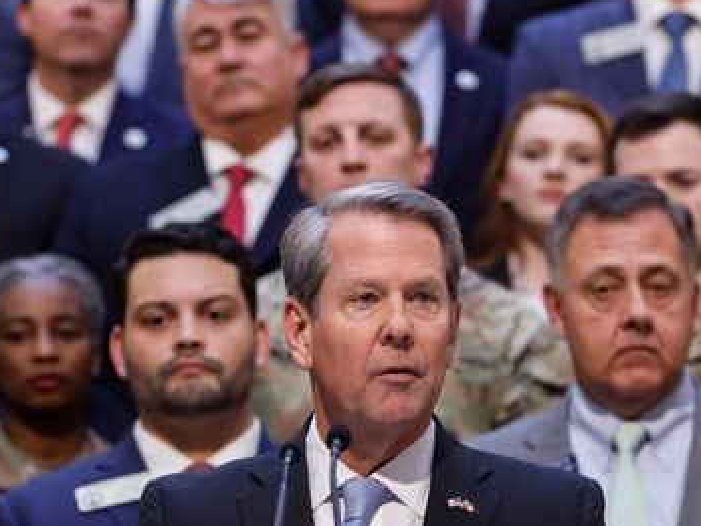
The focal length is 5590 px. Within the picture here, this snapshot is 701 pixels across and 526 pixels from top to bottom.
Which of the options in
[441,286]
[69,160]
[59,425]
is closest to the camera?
[441,286]

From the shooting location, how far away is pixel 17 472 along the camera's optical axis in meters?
12.1

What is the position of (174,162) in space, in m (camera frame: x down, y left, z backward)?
(-0.26, 0.45, -14.33)

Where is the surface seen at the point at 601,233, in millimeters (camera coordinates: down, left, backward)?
(-59, -503, -11223)

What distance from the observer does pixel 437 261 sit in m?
8.17

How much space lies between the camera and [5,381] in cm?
1250

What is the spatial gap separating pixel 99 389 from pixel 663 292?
8.12 feet

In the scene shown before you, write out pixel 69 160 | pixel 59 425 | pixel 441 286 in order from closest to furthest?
1. pixel 441 286
2. pixel 59 425
3. pixel 69 160

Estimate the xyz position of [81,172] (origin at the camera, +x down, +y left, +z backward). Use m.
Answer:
(-0.24, 0.71, -14.70)

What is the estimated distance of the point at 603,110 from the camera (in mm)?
14925

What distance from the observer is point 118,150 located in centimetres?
1555

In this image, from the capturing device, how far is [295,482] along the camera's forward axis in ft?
26.8

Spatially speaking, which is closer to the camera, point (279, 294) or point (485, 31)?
point (279, 294)

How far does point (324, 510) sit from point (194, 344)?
3.30m

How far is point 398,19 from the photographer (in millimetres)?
15500

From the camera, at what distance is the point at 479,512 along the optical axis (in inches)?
316

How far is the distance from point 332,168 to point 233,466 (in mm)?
5098

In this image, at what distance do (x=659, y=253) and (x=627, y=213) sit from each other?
0.13 meters

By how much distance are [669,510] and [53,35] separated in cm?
516

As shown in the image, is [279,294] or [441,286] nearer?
[441,286]

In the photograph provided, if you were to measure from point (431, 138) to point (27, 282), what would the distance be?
263 centimetres

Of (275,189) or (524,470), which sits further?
(275,189)

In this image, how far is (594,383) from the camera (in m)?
11.1
